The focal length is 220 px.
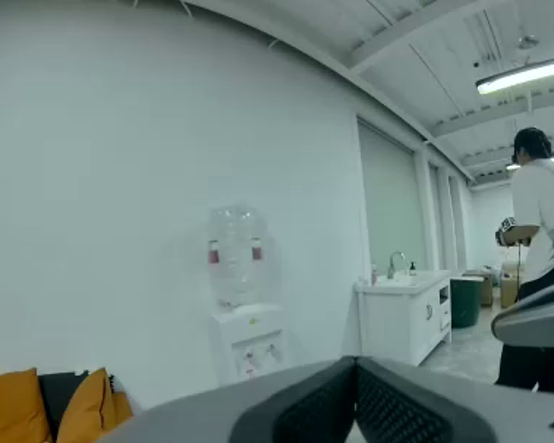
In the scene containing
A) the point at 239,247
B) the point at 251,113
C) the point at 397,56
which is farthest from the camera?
the point at 397,56

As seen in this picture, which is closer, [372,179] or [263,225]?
[263,225]

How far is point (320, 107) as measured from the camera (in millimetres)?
1789

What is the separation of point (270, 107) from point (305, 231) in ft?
2.957

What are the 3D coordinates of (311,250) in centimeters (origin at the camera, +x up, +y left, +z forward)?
(-19.6, -23.1, 150.3)

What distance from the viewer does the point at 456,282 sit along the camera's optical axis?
2.124 metres

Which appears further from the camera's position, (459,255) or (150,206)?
(459,255)

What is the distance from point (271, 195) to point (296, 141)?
48.2 centimetres

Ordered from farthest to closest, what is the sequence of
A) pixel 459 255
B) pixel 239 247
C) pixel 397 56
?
1. pixel 459 255
2. pixel 397 56
3. pixel 239 247

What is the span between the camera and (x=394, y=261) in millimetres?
1874

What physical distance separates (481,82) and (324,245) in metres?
2.146

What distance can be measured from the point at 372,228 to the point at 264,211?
127.9cm

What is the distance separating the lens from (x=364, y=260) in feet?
5.729

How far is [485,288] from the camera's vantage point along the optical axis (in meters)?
2.350

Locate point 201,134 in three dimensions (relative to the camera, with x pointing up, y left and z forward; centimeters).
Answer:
(49.1, 44.0, 128.1)

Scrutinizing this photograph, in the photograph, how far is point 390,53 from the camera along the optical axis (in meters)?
1.547

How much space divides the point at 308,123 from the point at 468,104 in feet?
7.830

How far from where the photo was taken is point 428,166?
2.912 meters

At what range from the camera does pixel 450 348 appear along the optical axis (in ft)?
5.145

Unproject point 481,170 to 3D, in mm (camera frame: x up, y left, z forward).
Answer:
(1268, -4217, 3380)

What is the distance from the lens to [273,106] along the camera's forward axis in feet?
5.081

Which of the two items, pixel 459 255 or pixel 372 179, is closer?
pixel 372 179

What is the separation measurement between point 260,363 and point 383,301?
1.012 metres
